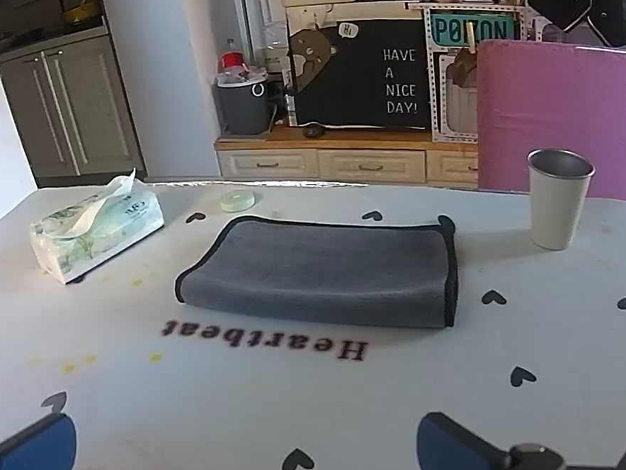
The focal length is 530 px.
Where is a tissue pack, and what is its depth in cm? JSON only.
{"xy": [83, 234], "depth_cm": 66.7}
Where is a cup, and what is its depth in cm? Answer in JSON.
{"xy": [559, 176], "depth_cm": 49.6}
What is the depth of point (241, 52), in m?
2.50
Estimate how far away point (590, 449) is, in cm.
34.2
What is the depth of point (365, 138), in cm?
221.1
